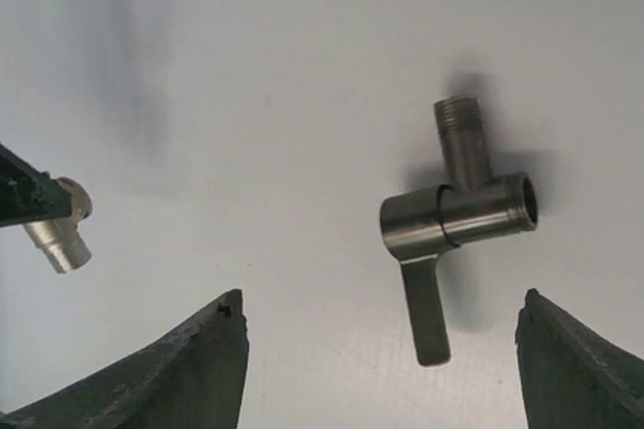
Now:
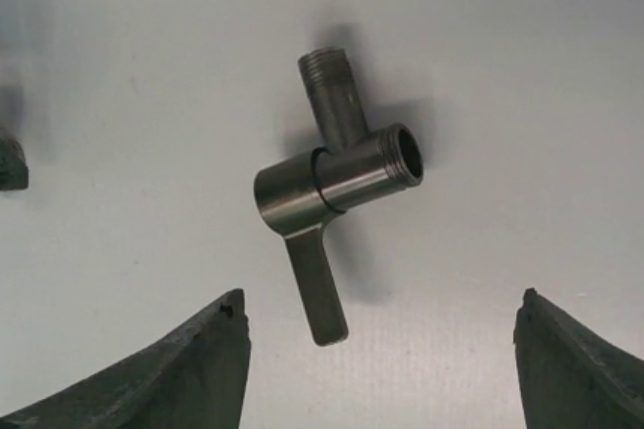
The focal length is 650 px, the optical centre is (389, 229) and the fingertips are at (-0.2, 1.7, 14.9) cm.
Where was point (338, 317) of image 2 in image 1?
[442, 341]
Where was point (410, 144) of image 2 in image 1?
[530, 192]
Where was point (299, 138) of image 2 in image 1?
[426, 171]
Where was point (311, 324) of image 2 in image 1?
[417, 346]
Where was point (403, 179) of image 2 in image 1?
[521, 223]
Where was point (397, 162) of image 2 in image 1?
[518, 208]
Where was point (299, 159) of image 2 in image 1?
[425, 193]
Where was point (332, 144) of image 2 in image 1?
[457, 184]
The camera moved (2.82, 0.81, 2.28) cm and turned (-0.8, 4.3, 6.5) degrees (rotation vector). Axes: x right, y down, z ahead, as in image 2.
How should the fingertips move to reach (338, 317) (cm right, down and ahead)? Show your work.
Match in image 1: (442, 341)
Lens distortion: small
Corrected for the turn = (442, 341) rotated by (0.8, -4.3, -6.5) degrees = (405, 327)
Parallax in x = 405 − 338 = 67 px
Pixels from centre = 405 − 389 = 16 px
Depth = (focal length × move right − pixels from centre × move ahead) / parallax = (650 × 2.82 − 16 × 2.28) / 67 = (1833 − 36.48) / 67 = 1796.52 / 67 = 26.8 cm
Right of the camera = (x − centre x) × depth / focal length = (338 − 389) × 26.8 / 650 = -2.1 cm
Down from the camera = (y − centre y) × depth / focal length = (317 − 229) × 26.8 / 650 = 3.6 cm
From the fingertips = (right, down, depth) − fingertips = (-2.1, 3.6, 26.8) − (-0.2, 1.7, 14.9) = (-1.9, 1.9, 11.9) cm
Between the fingers? no
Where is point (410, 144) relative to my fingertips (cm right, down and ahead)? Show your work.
Match in image 1: (530, 192)
Lens distortion: small
Corrected for the turn = (530, 192) rotated by (0.8, -4.3, -6.5) degrees = (474, 171)
Parallax in x = 474 − 410 = 64 px
Pixels from centre = 474 − 389 = 85 px
Depth = (focal length × move right − pixels from centre × move ahead) / parallax = (650 × 2.82 − 85 × 2.28) / 64 = (1833 − 193.8) / 64 = 1639.2 / 64 = 25.6 cm
Right of the camera = (x − centre x) × depth / focal length = (410 − 389) × 25.6 / 650 = 0.8 cm
Down from the camera = (y − centre y) × depth / focal length = (144 − 229) × 25.6 / 650 = -3.3 cm
From the fingertips = (right, down, depth) − fingertips = (0.8, -3.3, 25.6) − (-0.2, 1.7, 14.9) = (1.0, -5.0, 10.7) cm
Between the fingers? no
